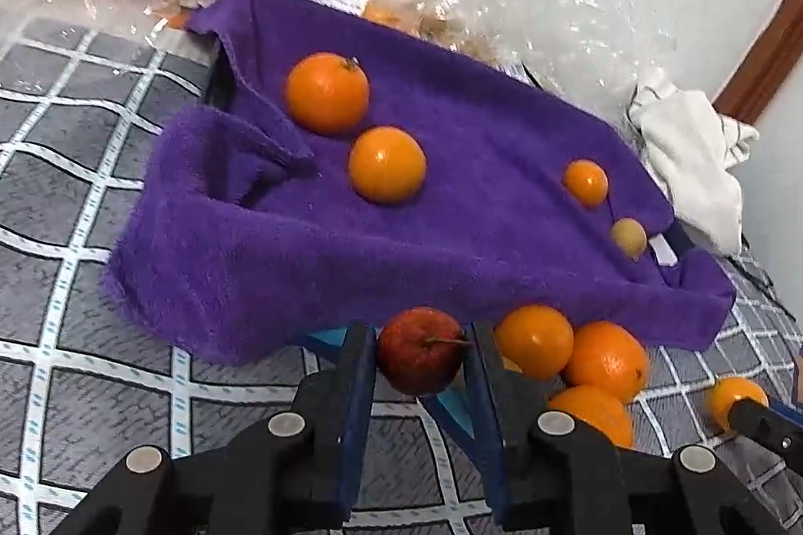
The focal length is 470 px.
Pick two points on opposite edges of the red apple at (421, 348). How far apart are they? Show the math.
Real size ≈ 2.3 cm
Edge pixels: (419, 396), (423, 307)
Size in the image = √((423 − 419)² + (396 − 307)²) = 89 px
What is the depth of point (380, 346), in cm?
11.4
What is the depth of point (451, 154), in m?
0.29
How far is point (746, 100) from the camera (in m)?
0.61
